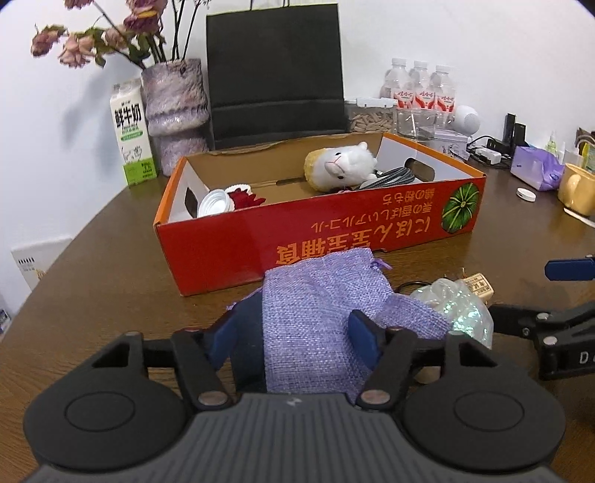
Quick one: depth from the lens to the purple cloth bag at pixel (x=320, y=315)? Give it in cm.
It's roughly 15 cm from the lens.
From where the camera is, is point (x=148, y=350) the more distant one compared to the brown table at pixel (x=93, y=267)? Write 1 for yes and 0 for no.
0
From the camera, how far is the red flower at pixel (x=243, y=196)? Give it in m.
It's about 0.30 m away.
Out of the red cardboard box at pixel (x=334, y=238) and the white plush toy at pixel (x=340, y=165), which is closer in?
Going with the red cardboard box.
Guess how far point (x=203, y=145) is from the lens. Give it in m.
Point (x=203, y=145) sits about 0.52 m away.
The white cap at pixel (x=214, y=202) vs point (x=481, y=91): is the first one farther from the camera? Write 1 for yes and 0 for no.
0
